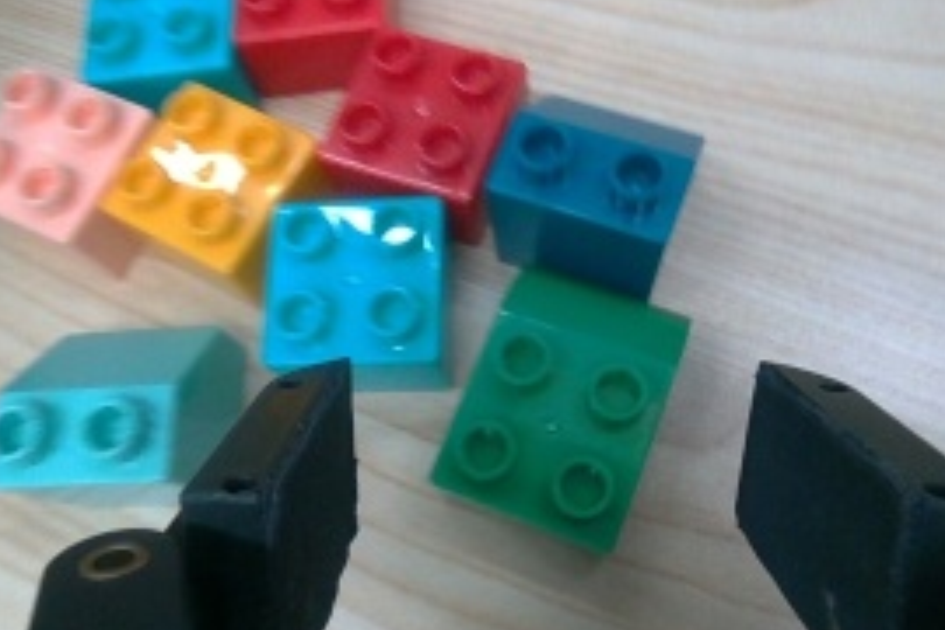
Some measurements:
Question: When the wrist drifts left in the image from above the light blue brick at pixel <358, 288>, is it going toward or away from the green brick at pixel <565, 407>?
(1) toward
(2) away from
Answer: (2) away from

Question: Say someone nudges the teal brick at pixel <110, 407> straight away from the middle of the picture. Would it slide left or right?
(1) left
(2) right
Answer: (1) left

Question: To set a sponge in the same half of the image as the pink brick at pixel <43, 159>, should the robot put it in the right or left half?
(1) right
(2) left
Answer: (2) left

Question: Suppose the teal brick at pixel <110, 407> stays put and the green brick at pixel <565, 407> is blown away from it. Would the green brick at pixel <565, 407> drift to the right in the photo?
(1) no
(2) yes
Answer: (2) yes

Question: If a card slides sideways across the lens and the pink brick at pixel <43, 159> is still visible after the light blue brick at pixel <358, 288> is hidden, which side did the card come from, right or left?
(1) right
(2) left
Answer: (1) right

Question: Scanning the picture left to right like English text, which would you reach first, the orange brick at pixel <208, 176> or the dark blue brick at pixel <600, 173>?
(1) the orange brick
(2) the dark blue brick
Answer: (1) the orange brick

